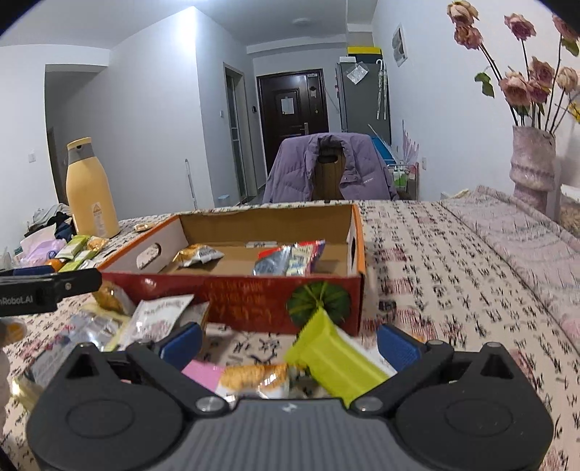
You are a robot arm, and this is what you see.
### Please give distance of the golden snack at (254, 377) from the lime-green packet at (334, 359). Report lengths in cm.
Estimated: 5.8cm.

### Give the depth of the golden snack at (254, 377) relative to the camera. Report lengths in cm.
17.0cm from the camera.

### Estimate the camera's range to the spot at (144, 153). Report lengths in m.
The camera is 2.633m from the spot at (144, 153).

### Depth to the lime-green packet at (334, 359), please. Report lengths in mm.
It's about 184mm away.

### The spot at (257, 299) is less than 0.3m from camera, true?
yes

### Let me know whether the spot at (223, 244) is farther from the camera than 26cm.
yes

